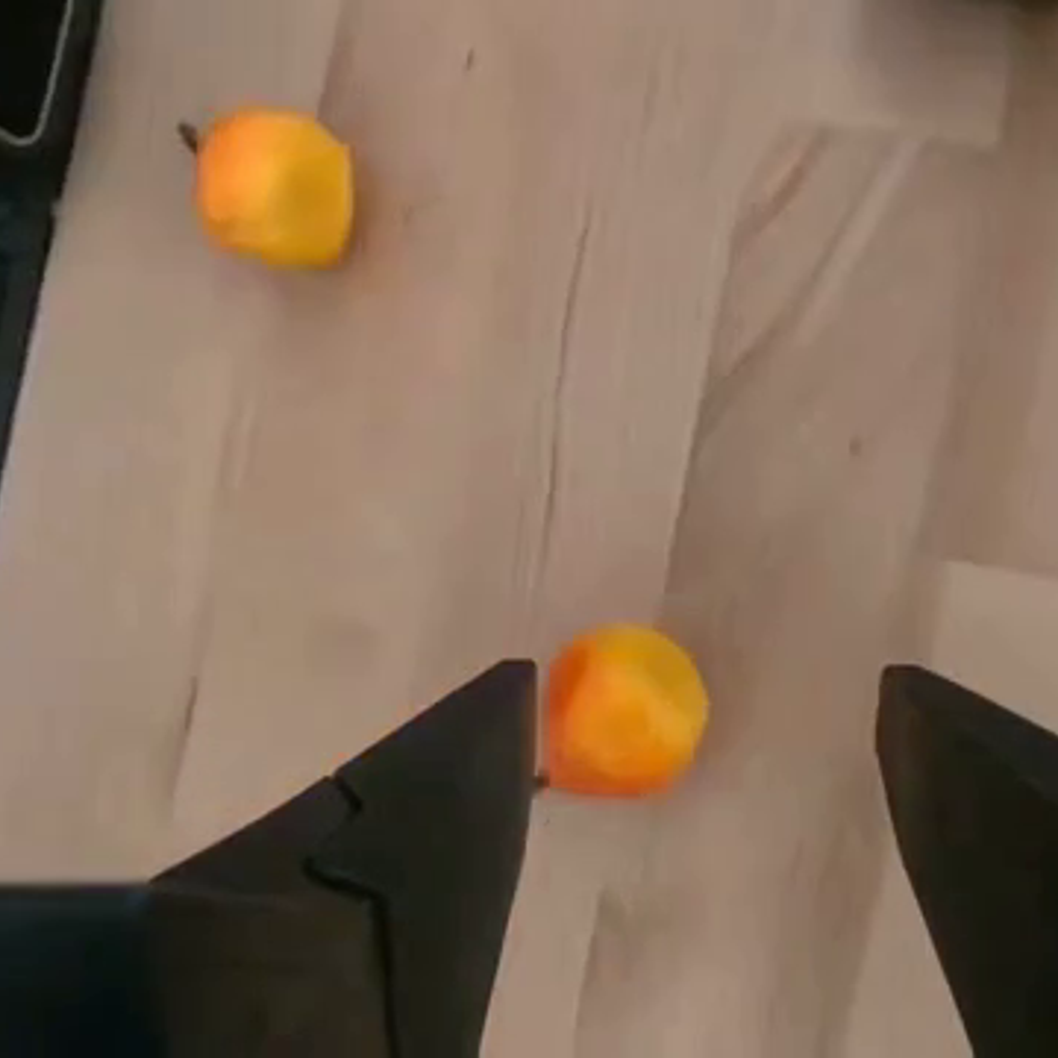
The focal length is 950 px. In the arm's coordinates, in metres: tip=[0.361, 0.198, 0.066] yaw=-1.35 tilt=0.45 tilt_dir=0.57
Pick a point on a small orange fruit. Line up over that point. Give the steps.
Small orange fruit: pixel (621, 709)
Spot straight below the gripper: (755, 655)
Gap right in the picture ~ -0.021 m
Gap up in the picture ~ -0.007 m
Picture right, in the arm's axes = (cos(yaw), sin(yaw)) = (cos(-1.35), sin(-1.35)) = (0.219, -0.976)
Picture up, in the arm's axes = (-sin(yaw), cos(yaw)) = (0.976, 0.219)
Move = gap right * picture right + gap up * picture up = -0.021 * (0.219, -0.976) + (-0.007) * (0.976, 0.219) = (-0.011, 0.019) m
New position = tip + move = (0.361, 0.198) + (-0.011, 0.019) = (0.350, 0.217) m
Length of the move = sqrt((-0.011)**2 + 0.019**2) = 0.022 m
Lined up to begin with (within 0.02 m)? 0.022 >= 0.02, so no
